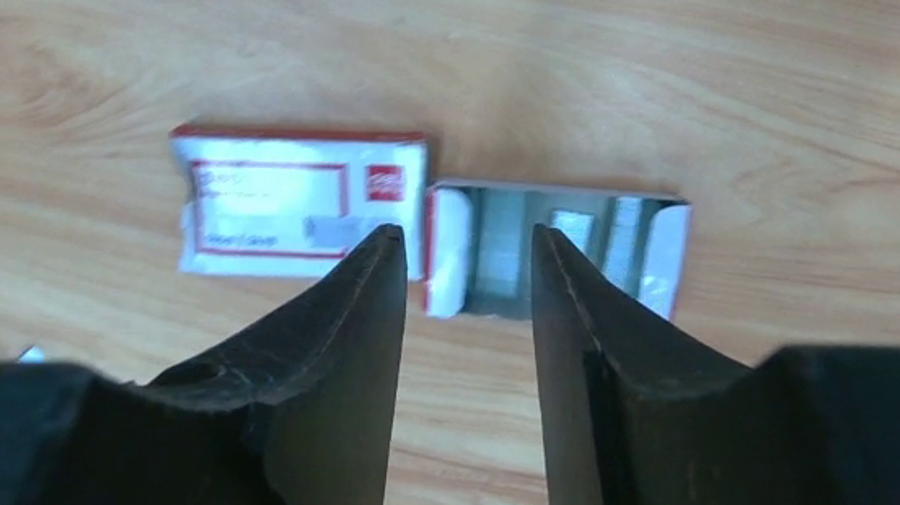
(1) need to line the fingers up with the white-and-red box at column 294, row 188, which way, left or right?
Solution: The side of the gripper that the white-and-red box at column 294, row 188 is on is the left.
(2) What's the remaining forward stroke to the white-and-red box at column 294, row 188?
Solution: Looking down the gripper's axis, the fingertips are behind the white-and-red box at column 294, row 188 by 3cm.
